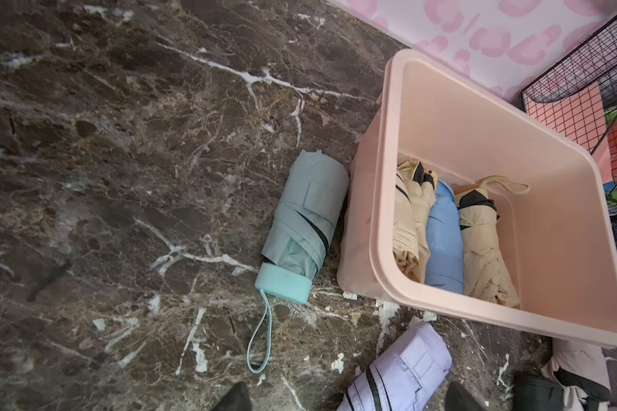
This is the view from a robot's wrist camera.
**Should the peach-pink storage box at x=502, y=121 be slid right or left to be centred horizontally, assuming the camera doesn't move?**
Left

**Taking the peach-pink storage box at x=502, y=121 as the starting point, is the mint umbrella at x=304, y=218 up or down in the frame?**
Down

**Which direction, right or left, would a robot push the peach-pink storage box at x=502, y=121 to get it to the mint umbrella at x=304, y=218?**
Left

